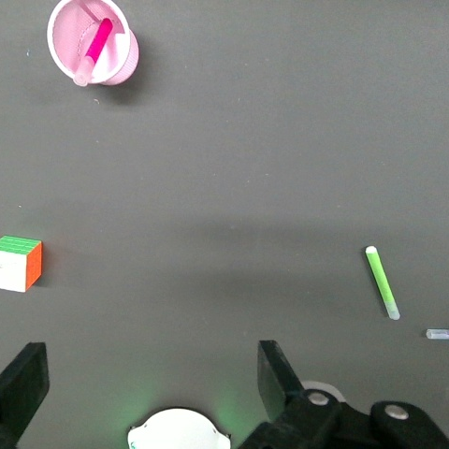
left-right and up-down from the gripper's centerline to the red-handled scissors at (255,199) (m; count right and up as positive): red-handled scissors not found
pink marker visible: yes
